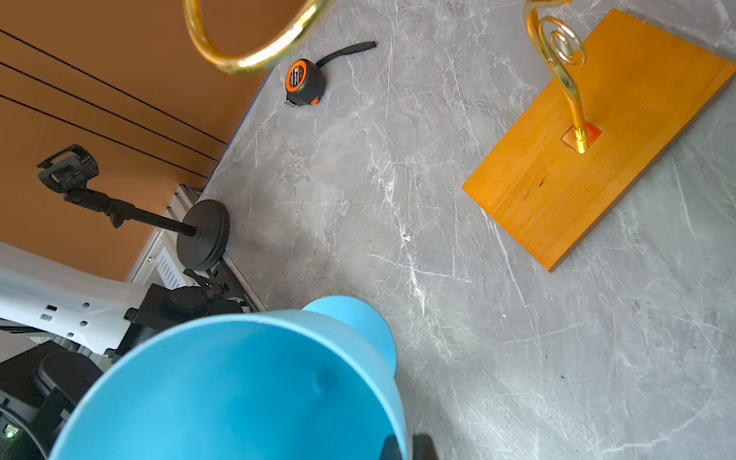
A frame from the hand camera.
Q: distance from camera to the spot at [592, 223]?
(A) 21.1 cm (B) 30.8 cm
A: B
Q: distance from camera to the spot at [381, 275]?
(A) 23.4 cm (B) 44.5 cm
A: B
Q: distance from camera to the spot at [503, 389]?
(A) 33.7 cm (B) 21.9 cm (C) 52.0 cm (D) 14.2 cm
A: A
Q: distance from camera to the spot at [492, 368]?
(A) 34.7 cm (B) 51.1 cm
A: A
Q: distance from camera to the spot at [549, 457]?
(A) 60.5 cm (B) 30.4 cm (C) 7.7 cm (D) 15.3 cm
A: B
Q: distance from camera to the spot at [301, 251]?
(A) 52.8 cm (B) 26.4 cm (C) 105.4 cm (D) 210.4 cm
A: A
